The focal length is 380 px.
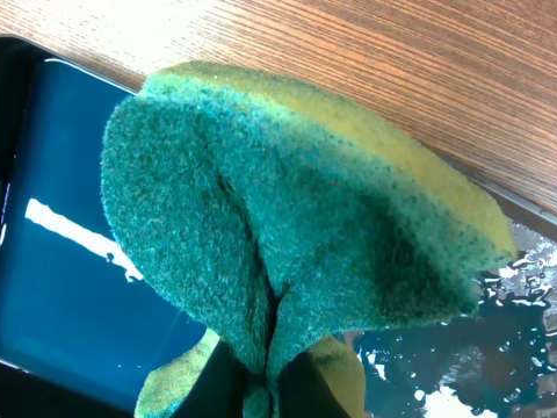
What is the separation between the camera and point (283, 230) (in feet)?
0.216

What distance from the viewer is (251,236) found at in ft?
0.226

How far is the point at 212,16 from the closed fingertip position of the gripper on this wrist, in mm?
195

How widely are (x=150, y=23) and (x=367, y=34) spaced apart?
128 mm

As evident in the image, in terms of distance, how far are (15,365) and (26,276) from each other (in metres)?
0.088

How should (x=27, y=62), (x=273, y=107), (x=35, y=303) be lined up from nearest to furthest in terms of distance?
(x=273, y=107), (x=27, y=62), (x=35, y=303)

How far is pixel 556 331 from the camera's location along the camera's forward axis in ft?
0.891

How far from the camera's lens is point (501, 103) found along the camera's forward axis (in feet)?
0.746

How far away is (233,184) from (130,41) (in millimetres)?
204

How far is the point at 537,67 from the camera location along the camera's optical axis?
0.221 meters

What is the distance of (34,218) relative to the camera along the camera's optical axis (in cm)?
26.1

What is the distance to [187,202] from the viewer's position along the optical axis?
0.067 m

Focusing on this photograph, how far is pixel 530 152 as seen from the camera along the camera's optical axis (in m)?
0.235

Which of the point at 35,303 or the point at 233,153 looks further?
the point at 35,303

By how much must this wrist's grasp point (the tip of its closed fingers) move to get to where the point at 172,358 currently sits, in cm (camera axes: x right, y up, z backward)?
(-8.0, -8.5, -20.1)

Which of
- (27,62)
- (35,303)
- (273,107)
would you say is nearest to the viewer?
(273,107)

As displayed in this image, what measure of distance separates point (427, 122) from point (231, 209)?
0.200m

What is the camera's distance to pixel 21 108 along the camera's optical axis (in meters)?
0.231

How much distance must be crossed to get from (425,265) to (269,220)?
0.027m

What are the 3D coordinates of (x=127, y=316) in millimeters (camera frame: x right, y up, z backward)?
(-117, -83, -286)

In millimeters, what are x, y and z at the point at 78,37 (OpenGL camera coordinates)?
(-123, 105, -225)

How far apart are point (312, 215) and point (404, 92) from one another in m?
0.192

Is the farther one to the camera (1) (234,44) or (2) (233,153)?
(1) (234,44)

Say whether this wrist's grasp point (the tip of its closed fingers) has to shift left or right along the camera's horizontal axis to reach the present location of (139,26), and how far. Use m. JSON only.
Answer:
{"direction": "left", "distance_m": 0.079}

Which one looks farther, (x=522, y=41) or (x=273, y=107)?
(x=522, y=41)

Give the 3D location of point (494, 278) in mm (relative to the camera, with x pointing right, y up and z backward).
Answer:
(147, -47, -261)

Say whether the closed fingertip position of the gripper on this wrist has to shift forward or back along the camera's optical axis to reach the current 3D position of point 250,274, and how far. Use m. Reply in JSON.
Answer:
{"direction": "back", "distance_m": 0.025}
